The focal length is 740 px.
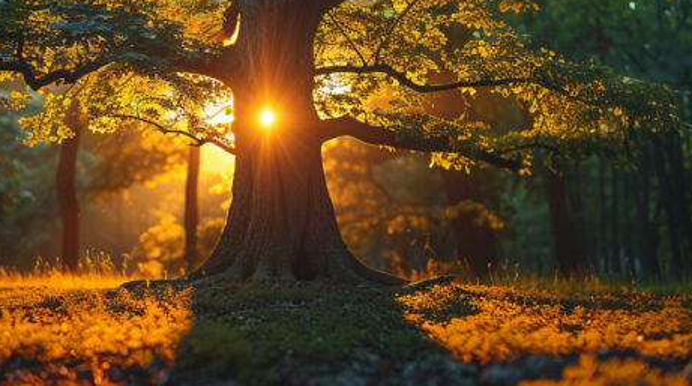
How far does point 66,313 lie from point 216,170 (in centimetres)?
1970

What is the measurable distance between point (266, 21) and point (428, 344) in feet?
20.6

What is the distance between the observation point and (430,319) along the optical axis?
6.79m

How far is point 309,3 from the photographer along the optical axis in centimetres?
1050

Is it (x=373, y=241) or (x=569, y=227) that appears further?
(x=373, y=241)

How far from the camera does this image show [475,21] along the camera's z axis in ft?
41.3

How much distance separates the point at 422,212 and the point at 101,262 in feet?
42.5

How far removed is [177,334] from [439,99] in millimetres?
12850

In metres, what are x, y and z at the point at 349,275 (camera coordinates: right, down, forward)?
(0.03, 1.12, 10.04)

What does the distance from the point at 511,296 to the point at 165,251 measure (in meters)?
15.9

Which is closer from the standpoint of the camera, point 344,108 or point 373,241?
point 344,108

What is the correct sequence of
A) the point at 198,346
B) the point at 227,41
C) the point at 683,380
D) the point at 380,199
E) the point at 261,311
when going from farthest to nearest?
the point at 380,199
the point at 227,41
the point at 261,311
the point at 198,346
the point at 683,380

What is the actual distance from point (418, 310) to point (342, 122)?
14.5ft

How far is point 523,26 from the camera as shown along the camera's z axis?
20957 millimetres

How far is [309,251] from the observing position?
10.2 metres

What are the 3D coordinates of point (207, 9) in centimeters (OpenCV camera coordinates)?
(-254, -336, 1333)

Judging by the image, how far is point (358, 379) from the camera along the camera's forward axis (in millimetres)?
4319

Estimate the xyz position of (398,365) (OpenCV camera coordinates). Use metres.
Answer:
(0.33, 1.10, 4.77)

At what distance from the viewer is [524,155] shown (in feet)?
39.1

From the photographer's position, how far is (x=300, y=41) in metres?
10.5

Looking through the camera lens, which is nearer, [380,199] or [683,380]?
[683,380]

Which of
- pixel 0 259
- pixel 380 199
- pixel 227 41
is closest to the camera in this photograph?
pixel 227 41

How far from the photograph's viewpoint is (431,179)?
98.2ft
